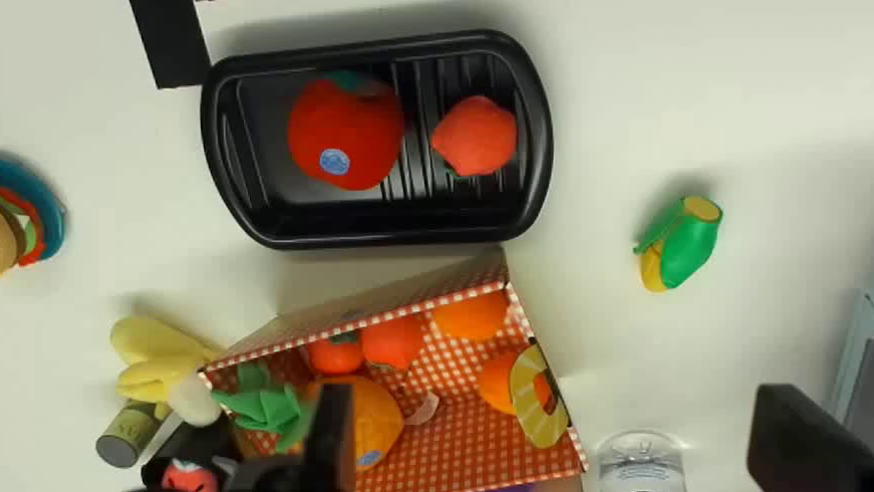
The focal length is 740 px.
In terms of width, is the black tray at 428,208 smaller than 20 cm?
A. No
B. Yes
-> B
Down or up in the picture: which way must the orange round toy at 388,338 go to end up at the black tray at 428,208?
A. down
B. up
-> B
